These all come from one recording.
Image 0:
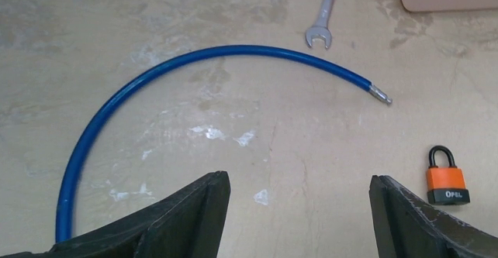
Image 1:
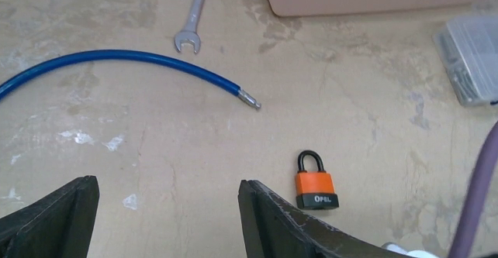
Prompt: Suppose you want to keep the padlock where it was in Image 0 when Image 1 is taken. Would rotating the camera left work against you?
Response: no

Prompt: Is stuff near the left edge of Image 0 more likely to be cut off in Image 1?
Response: yes

